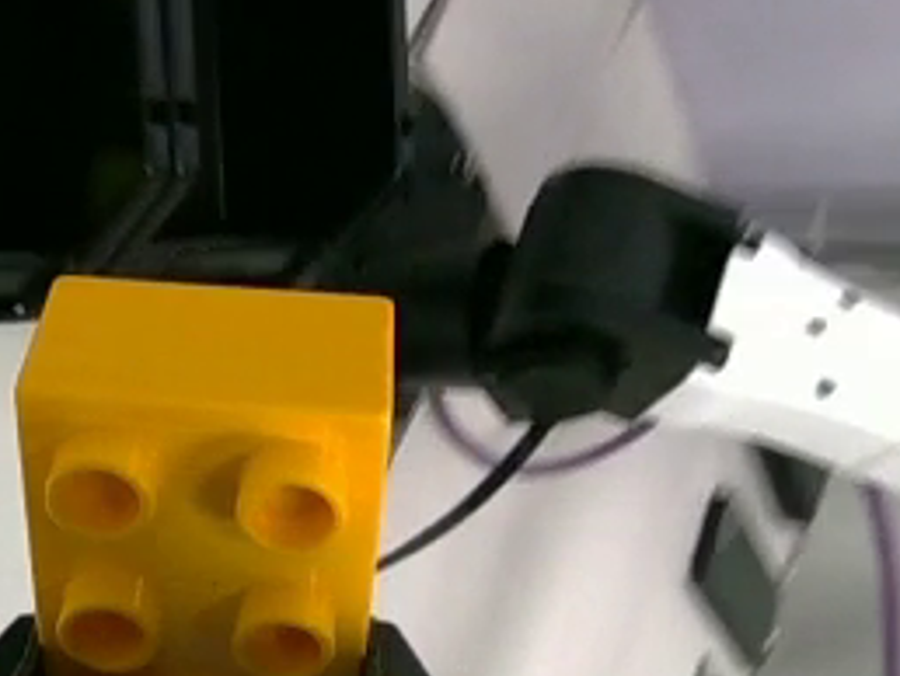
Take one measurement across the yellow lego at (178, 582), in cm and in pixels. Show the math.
Actual size ≈ 3.0 cm
Endpoints: (37, 573), (371, 595)
Size in pixels = sqrt((371 - 37)^2 + (595 - 573)^2) = 335 px
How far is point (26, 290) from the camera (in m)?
0.391
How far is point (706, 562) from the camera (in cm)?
90.8
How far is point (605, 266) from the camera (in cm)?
47.0
